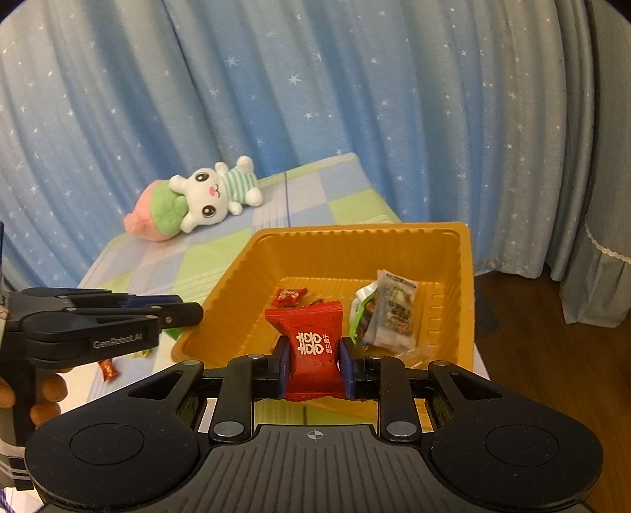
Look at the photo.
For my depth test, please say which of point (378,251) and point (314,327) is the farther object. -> point (378,251)
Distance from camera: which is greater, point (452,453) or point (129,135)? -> point (129,135)
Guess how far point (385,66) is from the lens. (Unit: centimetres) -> 63.7 cm
